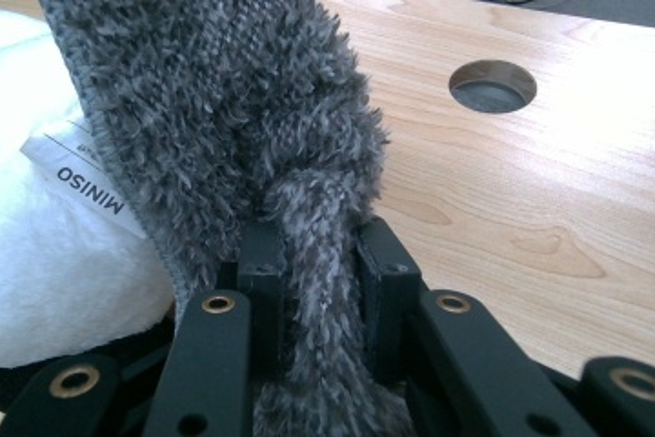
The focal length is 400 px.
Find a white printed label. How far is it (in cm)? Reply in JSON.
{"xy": [91, 186], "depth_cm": 9.6}
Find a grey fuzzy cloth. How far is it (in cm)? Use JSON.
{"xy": [239, 133], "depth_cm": 10.6}
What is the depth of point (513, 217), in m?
0.196
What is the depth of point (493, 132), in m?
0.226
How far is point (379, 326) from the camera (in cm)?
7.7
